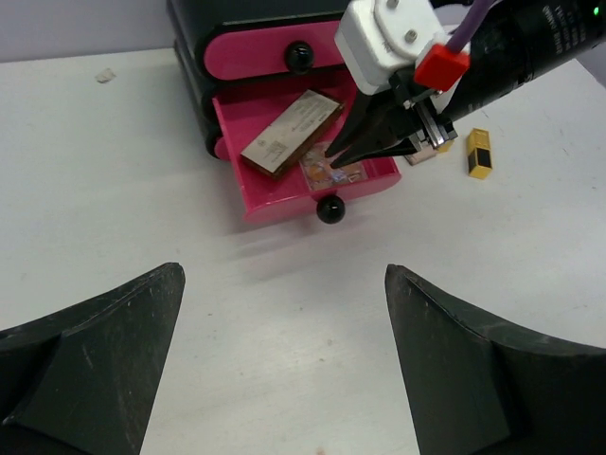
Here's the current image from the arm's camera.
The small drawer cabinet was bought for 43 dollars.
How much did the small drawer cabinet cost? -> The small drawer cabinet cost 43 dollars.
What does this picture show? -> A black robotic gripper reaches into an open pink drawer of a small black cabinet on a white table.
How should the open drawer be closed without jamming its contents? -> Make sure the items lie flat below the rim, then push gently on the round black knob.
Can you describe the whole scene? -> A small black cabinet with pink drawers and round black knobs stands on a white surface, with one drawer pulled open to show a flat brown-edged item and a clear packet-like item. A black robot gripper with white and red parts reaches in from the upper right, and a small yellow-and-black block lies nearby. Two dark gripper fingers frame the bottom of the view.
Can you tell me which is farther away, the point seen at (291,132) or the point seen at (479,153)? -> The point seen at (479,153)
